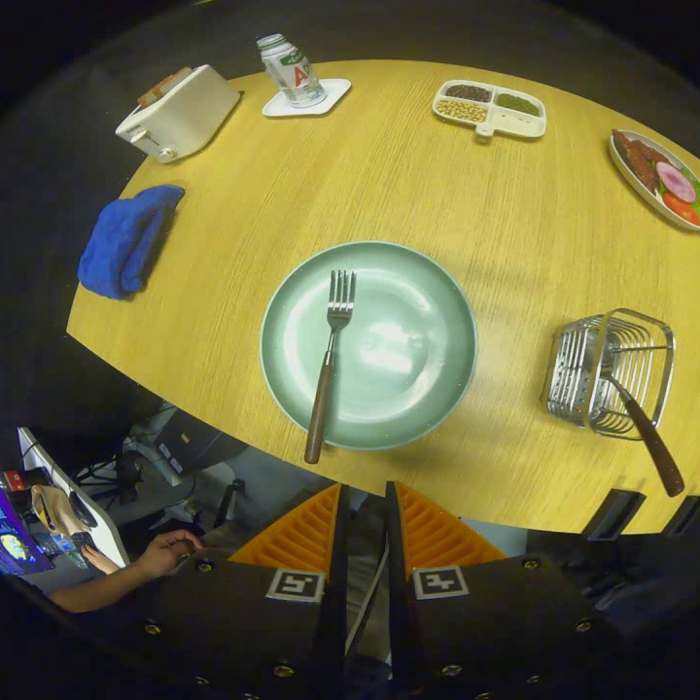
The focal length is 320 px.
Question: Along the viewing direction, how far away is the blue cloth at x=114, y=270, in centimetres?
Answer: About 33.1 centimetres from the camera.

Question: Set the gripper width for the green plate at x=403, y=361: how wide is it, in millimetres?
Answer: It's about 212 millimetres across.

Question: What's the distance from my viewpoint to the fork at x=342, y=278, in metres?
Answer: Maybe 0.321 metres.

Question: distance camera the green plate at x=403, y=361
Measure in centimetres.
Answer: Somewhere near 31.1 centimetres.

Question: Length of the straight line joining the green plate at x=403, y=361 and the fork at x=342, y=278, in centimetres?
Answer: It's about 11.7 centimetres.

